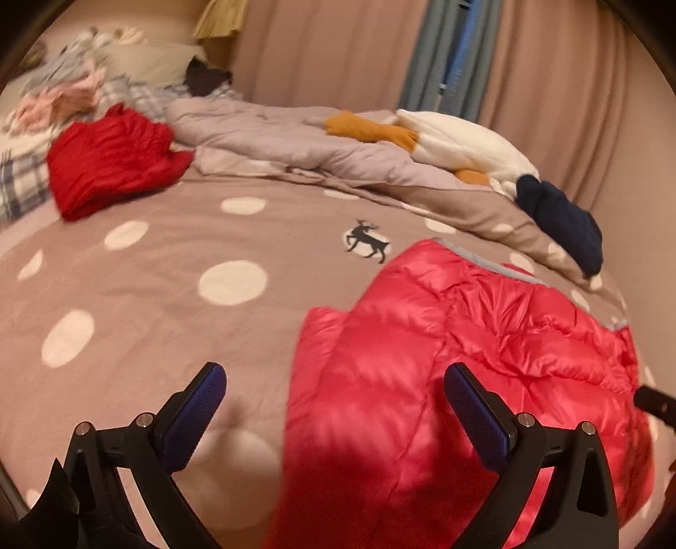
Query: dotted bedspread visible? Yes or no?
Result: yes
Query: At which pixel can you see a shiny pink-red puffer jacket, and how far away, in centimeters?
Result: column 486, row 360, 11.7cm
Query: Who is nearer to the camera, the spot at pixel column 441, row 387 or the rumpled grey quilt seen at column 275, row 142?
Result: the spot at pixel column 441, row 387
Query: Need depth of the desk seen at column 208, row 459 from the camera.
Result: This photo doesn't show any desk.
